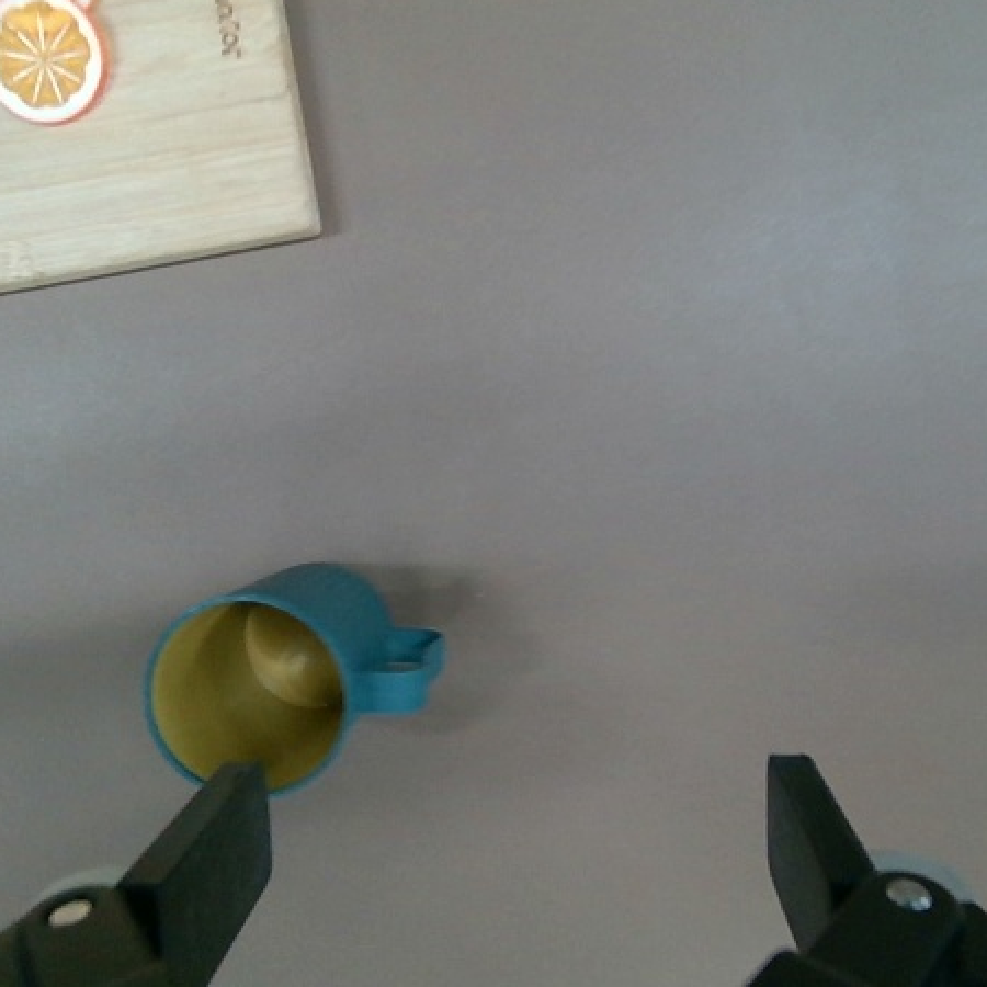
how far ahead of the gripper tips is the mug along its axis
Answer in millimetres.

243

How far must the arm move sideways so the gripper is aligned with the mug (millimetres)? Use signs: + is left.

138

